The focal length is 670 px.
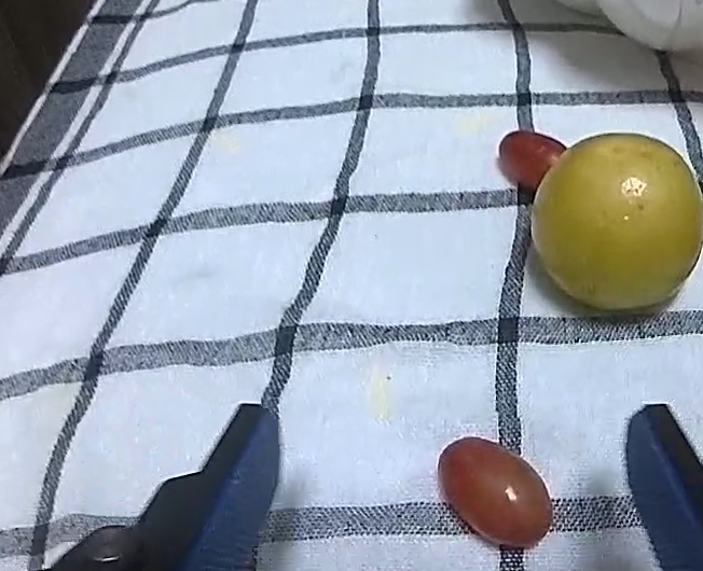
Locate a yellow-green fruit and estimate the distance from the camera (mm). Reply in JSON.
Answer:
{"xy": [619, 223], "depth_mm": 151}

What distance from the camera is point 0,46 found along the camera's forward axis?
1.464 ft

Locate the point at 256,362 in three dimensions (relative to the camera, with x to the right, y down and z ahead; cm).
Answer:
(-2.6, 2.1, 18.1)

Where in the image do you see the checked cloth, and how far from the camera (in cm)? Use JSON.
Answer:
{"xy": [264, 199], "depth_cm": 21.9}

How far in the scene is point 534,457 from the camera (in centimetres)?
15.2

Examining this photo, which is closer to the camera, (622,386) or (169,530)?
(169,530)

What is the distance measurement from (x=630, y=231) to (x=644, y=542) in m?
0.075

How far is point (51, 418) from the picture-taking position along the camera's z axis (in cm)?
17.7

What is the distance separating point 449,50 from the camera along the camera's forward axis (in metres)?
0.262

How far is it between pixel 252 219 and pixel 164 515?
0.137 metres

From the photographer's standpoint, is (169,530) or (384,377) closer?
(169,530)

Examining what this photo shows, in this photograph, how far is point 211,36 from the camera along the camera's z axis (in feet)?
0.951

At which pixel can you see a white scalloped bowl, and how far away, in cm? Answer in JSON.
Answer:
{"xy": [699, 0], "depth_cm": 18.5}

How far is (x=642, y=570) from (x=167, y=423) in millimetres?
124

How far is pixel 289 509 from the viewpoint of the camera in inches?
6.05

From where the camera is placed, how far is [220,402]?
174mm

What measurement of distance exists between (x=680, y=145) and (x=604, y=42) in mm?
70

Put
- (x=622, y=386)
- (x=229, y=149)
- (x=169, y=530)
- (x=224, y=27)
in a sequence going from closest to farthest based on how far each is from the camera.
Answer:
(x=169, y=530), (x=622, y=386), (x=229, y=149), (x=224, y=27)

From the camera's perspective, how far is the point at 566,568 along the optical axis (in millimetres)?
134

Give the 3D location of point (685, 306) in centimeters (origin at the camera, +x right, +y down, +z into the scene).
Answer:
(9.4, 0.7, 17.1)
